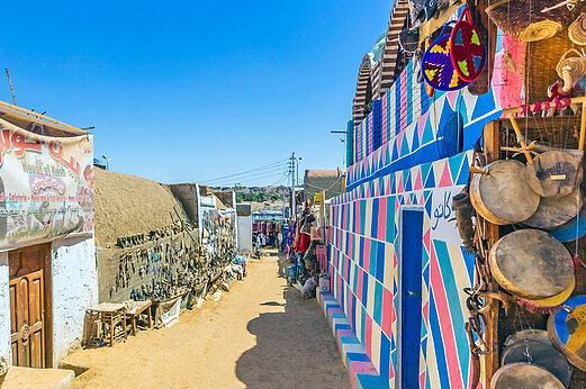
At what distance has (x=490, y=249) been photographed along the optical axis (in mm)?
2989

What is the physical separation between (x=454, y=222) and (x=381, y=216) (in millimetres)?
3046

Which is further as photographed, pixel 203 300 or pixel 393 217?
pixel 203 300

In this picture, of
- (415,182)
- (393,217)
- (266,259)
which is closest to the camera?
(415,182)

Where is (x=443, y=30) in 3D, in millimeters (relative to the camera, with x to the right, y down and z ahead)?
(988, -1142, 4027)

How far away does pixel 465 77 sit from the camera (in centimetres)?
357

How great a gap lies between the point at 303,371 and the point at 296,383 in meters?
0.59

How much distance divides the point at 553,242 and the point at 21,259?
6.88 meters

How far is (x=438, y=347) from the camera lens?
13.4 feet

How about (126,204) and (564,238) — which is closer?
(564,238)

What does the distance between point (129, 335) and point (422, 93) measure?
763cm

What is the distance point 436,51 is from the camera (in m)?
3.83

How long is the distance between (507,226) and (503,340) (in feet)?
1.99

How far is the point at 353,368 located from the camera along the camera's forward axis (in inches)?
268

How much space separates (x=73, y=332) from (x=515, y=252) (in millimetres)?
8104

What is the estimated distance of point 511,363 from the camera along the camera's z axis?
2947 mm

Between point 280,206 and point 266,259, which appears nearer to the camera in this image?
point 266,259

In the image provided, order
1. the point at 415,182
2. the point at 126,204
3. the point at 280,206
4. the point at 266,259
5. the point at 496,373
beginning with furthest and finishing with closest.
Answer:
the point at 280,206, the point at 266,259, the point at 126,204, the point at 415,182, the point at 496,373

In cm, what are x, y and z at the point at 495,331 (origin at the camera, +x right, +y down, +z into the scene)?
(101, 73, 303)

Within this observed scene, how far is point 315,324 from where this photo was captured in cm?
1104

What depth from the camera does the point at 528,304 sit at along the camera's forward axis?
3024 millimetres

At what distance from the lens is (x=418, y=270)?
563cm

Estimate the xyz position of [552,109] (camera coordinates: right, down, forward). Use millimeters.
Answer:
(1263, -425, 3041)
